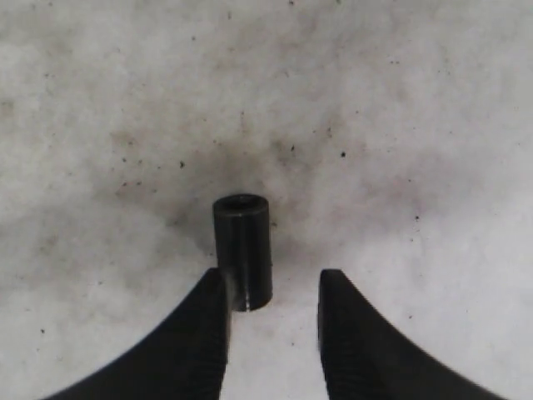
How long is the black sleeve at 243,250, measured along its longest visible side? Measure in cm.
3.7 cm
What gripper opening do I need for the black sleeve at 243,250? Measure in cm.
1.7 cm
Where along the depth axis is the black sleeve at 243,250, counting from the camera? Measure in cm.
12.6 cm
